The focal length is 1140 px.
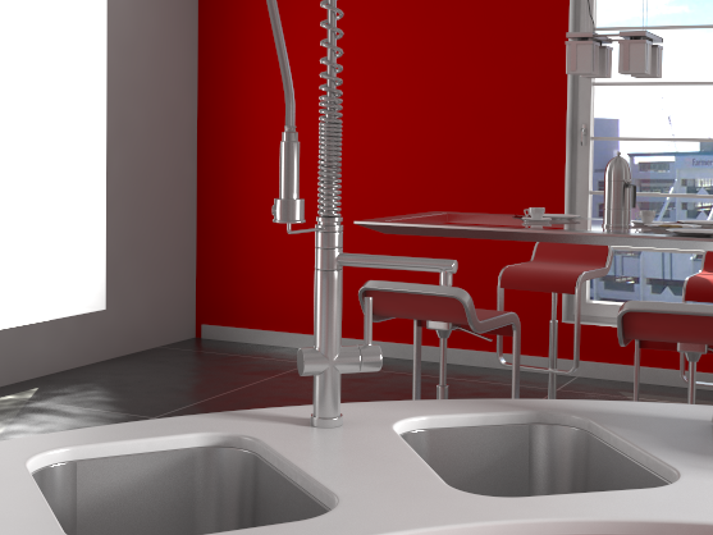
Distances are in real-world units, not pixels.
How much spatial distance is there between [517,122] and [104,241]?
2507 mm

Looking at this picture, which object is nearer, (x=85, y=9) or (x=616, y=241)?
(x=616, y=241)

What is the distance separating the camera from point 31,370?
6266 mm

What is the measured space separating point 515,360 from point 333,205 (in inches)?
90.7

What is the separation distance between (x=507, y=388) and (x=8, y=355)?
2.64 meters

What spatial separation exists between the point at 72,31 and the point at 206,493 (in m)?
5.51

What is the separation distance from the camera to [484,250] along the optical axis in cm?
662

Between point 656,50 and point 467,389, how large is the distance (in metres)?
2.42

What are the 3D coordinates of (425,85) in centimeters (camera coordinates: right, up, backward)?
(41, 108, -669)

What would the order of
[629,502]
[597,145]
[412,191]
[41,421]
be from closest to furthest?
[629,502]
[41,421]
[597,145]
[412,191]

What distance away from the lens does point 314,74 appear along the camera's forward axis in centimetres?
702

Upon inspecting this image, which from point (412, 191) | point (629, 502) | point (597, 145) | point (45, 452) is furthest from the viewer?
point (412, 191)

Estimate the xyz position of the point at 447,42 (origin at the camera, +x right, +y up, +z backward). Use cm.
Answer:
(53, 132, -660)

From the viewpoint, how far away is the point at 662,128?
6197 millimetres

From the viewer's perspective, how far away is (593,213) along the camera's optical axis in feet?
21.1

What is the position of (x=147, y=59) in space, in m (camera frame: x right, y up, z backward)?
(-1.27, 1.27, -6.95)

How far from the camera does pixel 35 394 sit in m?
5.89

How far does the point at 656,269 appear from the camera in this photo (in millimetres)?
6291

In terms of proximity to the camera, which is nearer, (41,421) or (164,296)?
(41,421)

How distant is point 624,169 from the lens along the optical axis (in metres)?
4.22

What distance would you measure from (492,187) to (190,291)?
7.19ft

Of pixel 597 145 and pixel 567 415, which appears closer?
pixel 567 415

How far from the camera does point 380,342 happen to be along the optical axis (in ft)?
22.8
